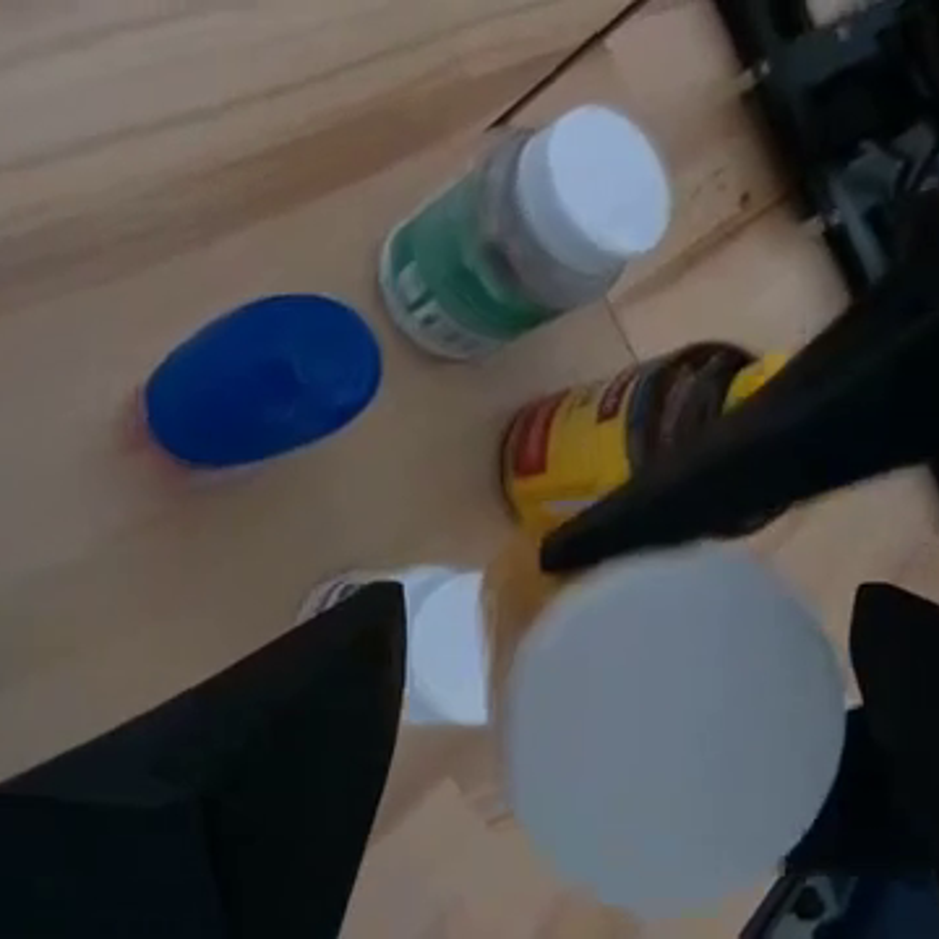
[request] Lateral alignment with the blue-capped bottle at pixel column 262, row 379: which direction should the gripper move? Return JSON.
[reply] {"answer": "left"}
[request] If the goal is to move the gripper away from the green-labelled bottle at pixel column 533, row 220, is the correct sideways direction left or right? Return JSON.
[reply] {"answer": "right"}
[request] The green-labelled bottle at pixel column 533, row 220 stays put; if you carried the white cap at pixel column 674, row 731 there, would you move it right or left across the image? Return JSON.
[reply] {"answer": "left"}
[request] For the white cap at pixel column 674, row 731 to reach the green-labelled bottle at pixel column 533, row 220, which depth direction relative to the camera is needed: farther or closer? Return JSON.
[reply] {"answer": "farther"}
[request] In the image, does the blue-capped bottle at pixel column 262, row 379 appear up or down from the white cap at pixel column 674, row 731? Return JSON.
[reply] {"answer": "up"}
